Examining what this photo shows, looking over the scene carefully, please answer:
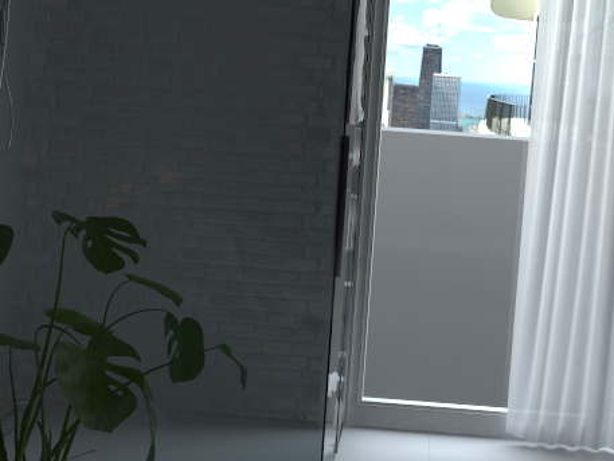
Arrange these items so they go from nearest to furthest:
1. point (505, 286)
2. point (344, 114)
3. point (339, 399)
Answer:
point (344, 114) < point (339, 399) < point (505, 286)

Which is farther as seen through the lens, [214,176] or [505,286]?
[505,286]

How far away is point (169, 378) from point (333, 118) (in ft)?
3.14

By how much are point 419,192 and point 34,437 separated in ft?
6.09

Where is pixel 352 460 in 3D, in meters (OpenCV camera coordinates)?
(0.18, 0.87, 4.54)

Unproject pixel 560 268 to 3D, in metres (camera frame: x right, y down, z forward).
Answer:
(1.03, 0.15, 4.75)

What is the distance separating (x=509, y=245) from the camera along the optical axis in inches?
191

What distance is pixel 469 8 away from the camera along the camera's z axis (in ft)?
15.5

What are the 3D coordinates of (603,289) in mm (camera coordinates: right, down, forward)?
(1193, 238, 4717)

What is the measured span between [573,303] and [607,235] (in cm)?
30

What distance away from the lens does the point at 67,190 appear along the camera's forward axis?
3.71m

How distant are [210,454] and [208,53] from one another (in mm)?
1251

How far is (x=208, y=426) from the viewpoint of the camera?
12.3ft

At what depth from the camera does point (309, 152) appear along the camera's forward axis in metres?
3.62

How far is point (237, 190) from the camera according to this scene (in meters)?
3.65

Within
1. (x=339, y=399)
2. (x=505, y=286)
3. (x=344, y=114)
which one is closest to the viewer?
(x=344, y=114)

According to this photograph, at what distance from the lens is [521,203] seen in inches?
190

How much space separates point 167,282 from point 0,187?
590mm

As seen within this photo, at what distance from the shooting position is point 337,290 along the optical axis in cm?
385

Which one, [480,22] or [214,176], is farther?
[480,22]

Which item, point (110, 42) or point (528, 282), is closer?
point (110, 42)

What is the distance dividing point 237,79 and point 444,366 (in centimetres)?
185

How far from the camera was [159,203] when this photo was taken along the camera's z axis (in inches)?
145
